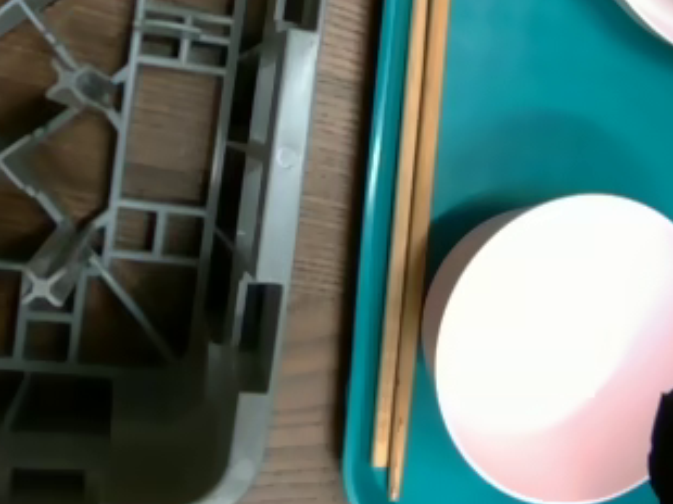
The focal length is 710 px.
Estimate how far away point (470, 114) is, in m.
0.296
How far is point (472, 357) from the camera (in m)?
0.280
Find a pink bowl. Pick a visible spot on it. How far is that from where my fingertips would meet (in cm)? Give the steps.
Where the fingertips would meet: pixel (311, 415), depth ≈ 9.5 cm
Pink bowl: pixel (578, 348), depth ≈ 30.4 cm
Forward = object depth - fingertip depth = 30.4 - 9.5 = 20.9 cm
Right of the fingertips ≈ 11.3 cm
Down from the fingertips ≈ 4.6 cm
Total distance = sqrt(forward^2 + right^2 + down^2) = sqrt(20.9^2 + 11.3^2 + 4.6^2) = 24.2 cm
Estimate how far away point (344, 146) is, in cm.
28.8
